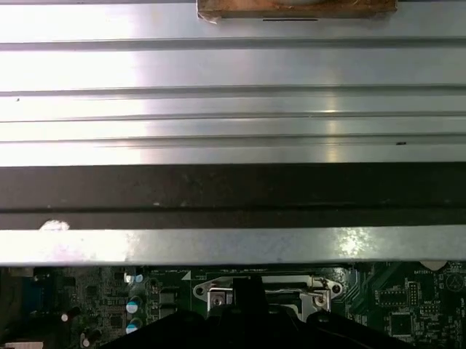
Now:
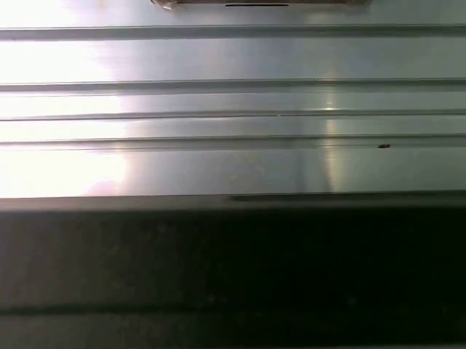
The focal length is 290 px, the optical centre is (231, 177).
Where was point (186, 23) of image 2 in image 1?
[226, 35]
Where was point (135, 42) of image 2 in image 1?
[180, 52]
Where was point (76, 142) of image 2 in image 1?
[126, 140]
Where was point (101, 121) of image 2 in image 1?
[149, 122]
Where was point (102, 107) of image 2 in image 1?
[150, 109]
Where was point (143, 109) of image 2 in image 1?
[187, 111]
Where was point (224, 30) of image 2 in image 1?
[260, 41]
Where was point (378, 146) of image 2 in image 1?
[397, 146]
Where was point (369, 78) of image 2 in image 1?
[389, 84]
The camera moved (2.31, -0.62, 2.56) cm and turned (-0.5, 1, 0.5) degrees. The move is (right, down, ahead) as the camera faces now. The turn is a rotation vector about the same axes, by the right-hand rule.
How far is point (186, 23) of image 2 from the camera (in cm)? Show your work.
Match in image 1: (226, 35)
Lens distortion: small
Without the rotation = (226, 35) rotated by (0.5, -1, -0.5) degrees = (220, 32)
Shift in x = 220 − 186 = 34 px
Pixels from centre = 220 − 231 = -11 px
Depth = (focal length × move right − pixels from centre × move ahead) / shift = (290 × 2.31 − (-11) × 2.56) / 34 = (669.9 − (-28.16)) / 34 = 698.06 / 34 = 20.5 cm
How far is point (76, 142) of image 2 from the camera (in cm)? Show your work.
Match in image 1: (126, 140)
Lens distortion: small
Without the rotation = (126, 140) rotated by (0.5, -1, -0.5) degrees = (120, 138)
Shift in x = 120 − 76 = 44 px
Pixels from centre = 120 − 231 = -111 px
Depth = (focal length × move right − pixels from centre × move ahead) / shift = (290 × 2.31 − (-111) × 2.56) / 44 = (669.9 − (-284.16)) / 44 = 954.06 / 44 = 21.7 cm
